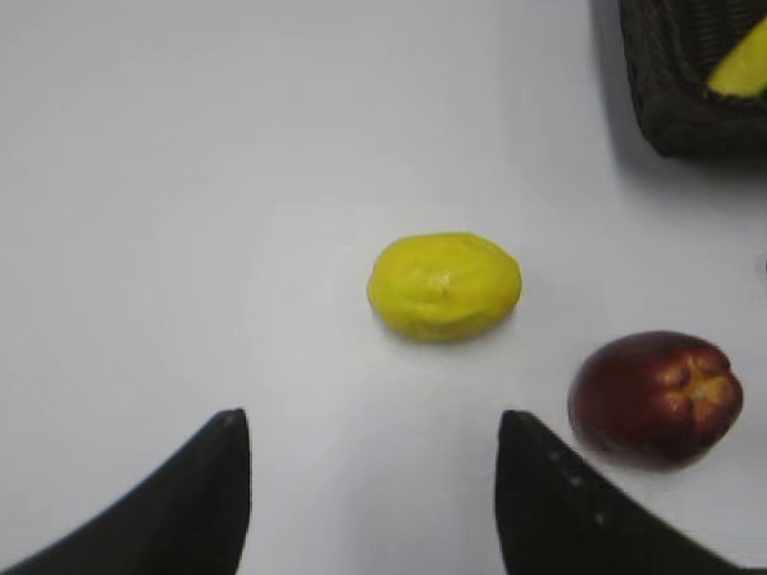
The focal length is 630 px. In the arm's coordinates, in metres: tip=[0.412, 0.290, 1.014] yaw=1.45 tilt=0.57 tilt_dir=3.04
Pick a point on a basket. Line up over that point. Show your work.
Basket: pixel (678, 39)
Where the gripper would land: (368, 434)
Offset right in the image ≈ 0.152 m
Offset up in the image ≈ 0.196 m
Image right, in the arm's axes = (cos(yaw), sin(yaw)) = (cos(1.45), sin(1.45)) = (0.121, 0.993)
Image up, in the arm's axes = (-sin(yaw), cos(yaw)) = (-0.993, 0.121)
Move = offset right × image right + offset up × image up = 0.152 × (0.121, 0.993) + 0.196 × (-0.993, 0.121) = (-0.176, 0.175) m
Target = tip + move = (0.412, 0.290) + (-0.176, 0.175) = (0.236, 0.465) m
Distance to move = √((-0.176)² + 0.175²) = 0.248 m
Lined up to begin with (within 0.02 m)? 0.248 ≥ 0.02, so no
